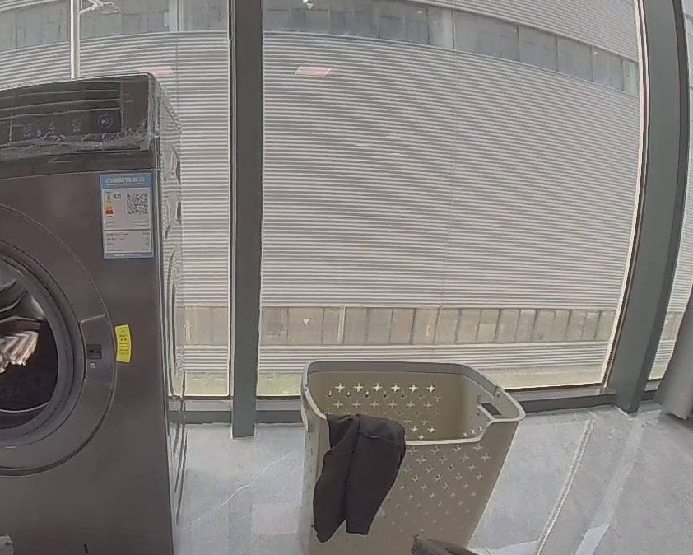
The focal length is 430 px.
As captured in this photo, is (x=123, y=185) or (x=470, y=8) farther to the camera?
(x=470, y=8)

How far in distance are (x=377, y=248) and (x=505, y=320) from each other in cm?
54.8

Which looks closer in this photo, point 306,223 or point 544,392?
point 306,223

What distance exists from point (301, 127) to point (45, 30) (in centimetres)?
77.7

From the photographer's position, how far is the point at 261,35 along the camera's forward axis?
0.977 metres

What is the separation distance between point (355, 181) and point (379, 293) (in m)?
0.339

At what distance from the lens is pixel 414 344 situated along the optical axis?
140.8cm

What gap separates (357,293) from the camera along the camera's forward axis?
1.309 metres

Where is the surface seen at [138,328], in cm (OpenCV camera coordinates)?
(-27.8, 6.8, 52.8)

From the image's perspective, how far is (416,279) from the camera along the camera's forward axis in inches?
53.41

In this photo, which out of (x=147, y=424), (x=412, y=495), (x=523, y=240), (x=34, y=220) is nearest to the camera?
(x=34, y=220)

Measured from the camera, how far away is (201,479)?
943mm

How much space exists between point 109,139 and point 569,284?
1.557 metres

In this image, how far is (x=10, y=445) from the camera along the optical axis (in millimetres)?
501

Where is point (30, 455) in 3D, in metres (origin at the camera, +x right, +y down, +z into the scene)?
(-0.490, 0.286, 0.514)

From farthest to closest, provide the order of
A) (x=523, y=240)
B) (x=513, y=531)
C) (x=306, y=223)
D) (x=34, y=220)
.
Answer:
1. (x=523, y=240)
2. (x=306, y=223)
3. (x=513, y=531)
4. (x=34, y=220)

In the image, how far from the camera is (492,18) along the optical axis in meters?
1.258

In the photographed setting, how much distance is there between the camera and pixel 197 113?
3.542 feet

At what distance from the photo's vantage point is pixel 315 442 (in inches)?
26.72

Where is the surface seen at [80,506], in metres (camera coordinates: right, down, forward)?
(-0.423, 0.385, 0.550)

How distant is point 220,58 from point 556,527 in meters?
1.461

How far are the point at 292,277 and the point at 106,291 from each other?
749mm

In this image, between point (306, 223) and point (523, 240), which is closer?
point (306, 223)
